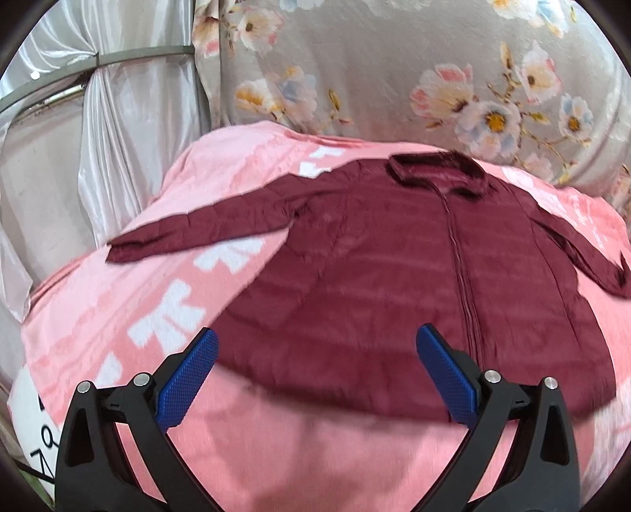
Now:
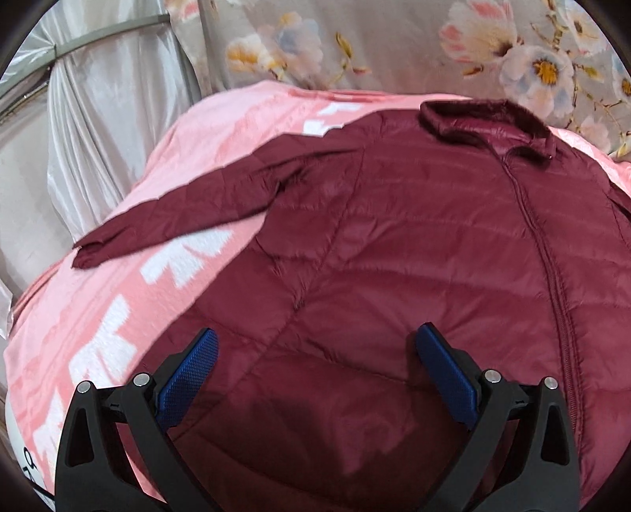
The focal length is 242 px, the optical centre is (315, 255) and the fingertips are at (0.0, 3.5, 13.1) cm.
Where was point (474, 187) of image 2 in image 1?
[418, 216]
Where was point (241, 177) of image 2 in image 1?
[266, 205]
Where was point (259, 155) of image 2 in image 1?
[274, 189]
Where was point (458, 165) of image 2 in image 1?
[410, 202]
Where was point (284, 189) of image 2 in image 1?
[299, 215]
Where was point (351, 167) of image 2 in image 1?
[340, 204]
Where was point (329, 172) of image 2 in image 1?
[326, 206]
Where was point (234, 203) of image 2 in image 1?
[264, 221]
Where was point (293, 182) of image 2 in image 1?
[303, 211]
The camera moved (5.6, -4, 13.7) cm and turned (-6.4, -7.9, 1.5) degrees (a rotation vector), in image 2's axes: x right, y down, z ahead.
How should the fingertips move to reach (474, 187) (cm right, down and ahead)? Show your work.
Match in image 1: (418, 216)
Lens distortion: too large to triangulate
Depth by eye ~ 19.3 cm
Right of the camera ~ 15.6 cm
Down from the camera ~ -6.7 cm
Offset = (right, down, depth) - fingertips = (15.6, -6.7, 19.3) - (0.0, 3.5, 13.1) = (15.6, -10.2, 6.2) cm
Would the fingertips close on that exact spot? no
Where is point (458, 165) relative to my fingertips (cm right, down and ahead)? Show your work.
Match in image 1: (410, 202)
Lens distortion: too large to triangulate
Depth by eye ~ 22.7 cm
Right of the camera ~ 16.3 cm
Down from the camera ~ -10.3 cm
Offset = (right, down, depth) - fingertips = (16.3, -10.3, 22.7) - (0.0, 3.5, 13.1) = (16.3, -13.8, 9.6) cm
Would the fingertips close on that exact spot? no
